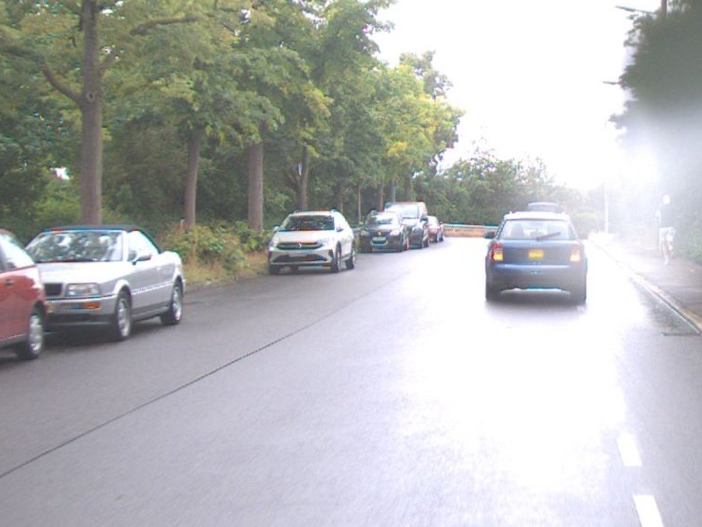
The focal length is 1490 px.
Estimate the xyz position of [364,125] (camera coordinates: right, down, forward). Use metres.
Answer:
(0.55, -5.16, 58.70)

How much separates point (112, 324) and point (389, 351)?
152 inches

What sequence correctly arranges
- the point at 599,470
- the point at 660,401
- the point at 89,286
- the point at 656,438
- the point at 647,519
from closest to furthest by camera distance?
1. the point at 647,519
2. the point at 599,470
3. the point at 656,438
4. the point at 660,401
5. the point at 89,286

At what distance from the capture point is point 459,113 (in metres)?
73.2

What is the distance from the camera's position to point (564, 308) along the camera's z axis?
23.6m

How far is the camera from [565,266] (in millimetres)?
23929

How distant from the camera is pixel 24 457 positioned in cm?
971

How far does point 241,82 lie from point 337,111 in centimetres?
942

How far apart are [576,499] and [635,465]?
49.6 inches

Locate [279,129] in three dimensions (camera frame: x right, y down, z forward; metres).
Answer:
(-1.93, -3.52, 41.66)

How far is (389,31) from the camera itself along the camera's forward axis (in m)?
41.0

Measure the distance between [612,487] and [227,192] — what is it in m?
47.9

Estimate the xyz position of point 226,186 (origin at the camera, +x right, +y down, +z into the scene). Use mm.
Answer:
(-4626, -2774, 57392)

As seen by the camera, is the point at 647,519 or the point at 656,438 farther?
the point at 656,438

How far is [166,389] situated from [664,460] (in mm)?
5472

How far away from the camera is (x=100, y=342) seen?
62.5ft

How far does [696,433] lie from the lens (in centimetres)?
1023

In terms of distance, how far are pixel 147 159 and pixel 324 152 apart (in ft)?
30.0

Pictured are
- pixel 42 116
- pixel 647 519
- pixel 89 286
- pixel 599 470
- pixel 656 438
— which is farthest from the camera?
pixel 42 116

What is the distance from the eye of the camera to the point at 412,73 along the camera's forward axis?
72780mm

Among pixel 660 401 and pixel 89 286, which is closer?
pixel 660 401

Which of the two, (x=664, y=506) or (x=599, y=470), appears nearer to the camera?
(x=664, y=506)

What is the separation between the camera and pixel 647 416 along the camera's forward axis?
439 inches
